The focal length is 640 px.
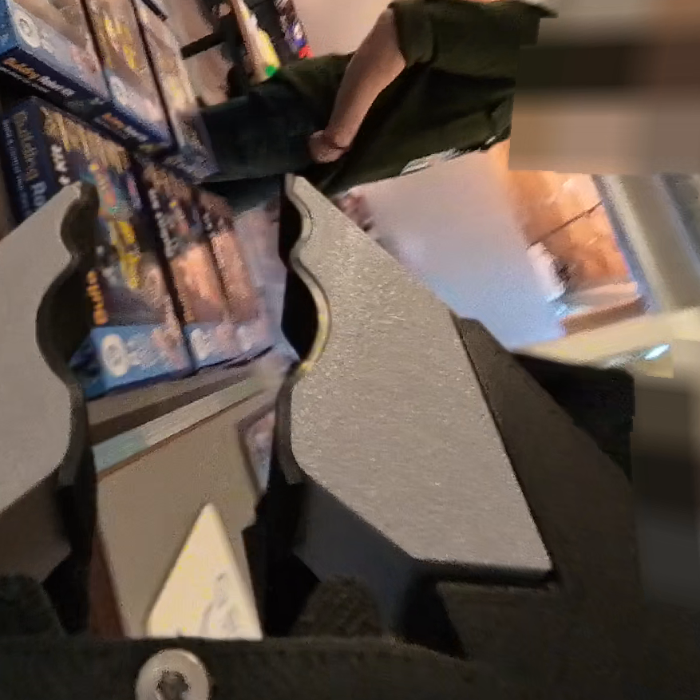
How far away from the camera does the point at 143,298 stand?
730mm

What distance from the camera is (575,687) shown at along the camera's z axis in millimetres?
65

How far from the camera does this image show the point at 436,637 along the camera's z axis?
0.069m

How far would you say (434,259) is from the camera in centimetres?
491.7

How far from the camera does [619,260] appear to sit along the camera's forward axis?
5.574 m

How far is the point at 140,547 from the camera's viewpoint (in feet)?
2.013

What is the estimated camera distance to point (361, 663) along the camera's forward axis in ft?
0.192

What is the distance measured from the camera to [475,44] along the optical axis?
51.14 inches

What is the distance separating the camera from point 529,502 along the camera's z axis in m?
0.078
